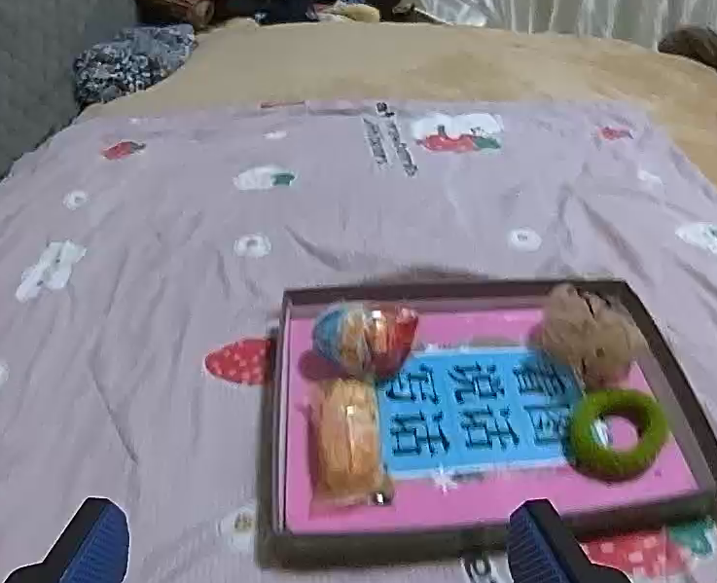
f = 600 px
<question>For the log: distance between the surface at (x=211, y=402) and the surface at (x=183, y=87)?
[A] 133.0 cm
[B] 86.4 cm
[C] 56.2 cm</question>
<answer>B</answer>
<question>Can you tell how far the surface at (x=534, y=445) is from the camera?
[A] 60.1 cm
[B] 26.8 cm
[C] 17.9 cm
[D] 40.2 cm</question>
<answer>D</answer>
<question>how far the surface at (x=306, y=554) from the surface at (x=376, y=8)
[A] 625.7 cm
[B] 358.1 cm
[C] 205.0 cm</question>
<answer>C</answer>
